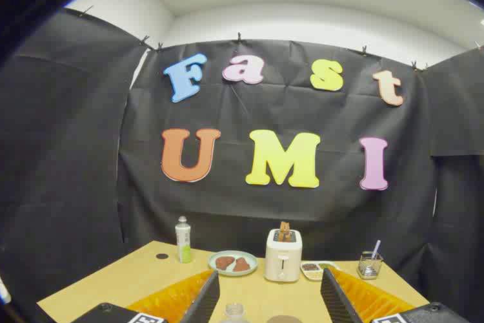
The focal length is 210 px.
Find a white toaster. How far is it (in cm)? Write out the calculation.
Position in the image: (284, 252)
Endpoints: (265, 254), (301, 256)
Apparent span = sqrt((301 - 265)**2 + (256 - 254)**2) = 36 px
Actual span ~ 12.0 cm
Distance = focal length * actual span / apparent span = 210 * 12.0 / 36 = 70.0 cm
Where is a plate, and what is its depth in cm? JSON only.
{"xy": [235, 254], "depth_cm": 85.1}
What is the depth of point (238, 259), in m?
0.820
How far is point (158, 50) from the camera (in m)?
0.965
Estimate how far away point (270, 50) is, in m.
0.964
